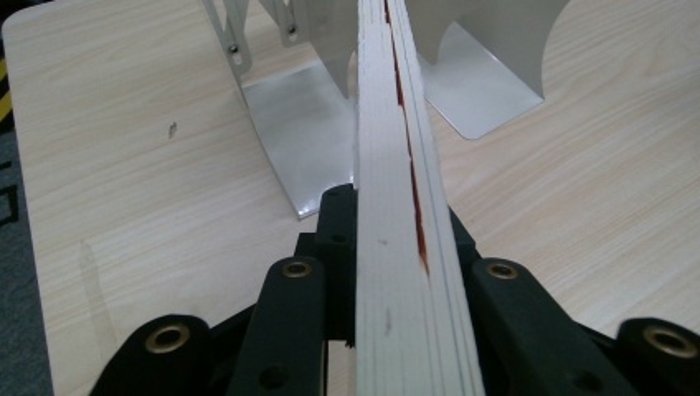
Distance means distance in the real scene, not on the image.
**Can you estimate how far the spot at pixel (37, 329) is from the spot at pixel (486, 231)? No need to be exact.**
Approximately 102 centimeters

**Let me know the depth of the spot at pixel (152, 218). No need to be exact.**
Approximately 25 centimeters

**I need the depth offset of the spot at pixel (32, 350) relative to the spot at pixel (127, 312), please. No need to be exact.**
Approximately 56 centimeters

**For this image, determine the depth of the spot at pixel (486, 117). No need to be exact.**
Approximately 30 centimeters

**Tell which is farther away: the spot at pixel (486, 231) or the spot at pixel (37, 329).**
The spot at pixel (37, 329)

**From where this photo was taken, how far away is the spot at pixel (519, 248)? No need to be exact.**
Approximately 24 centimeters

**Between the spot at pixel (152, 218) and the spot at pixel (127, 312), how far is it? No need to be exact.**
Approximately 6 centimeters

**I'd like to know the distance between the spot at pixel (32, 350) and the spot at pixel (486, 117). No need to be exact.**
Approximately 103 centimeters

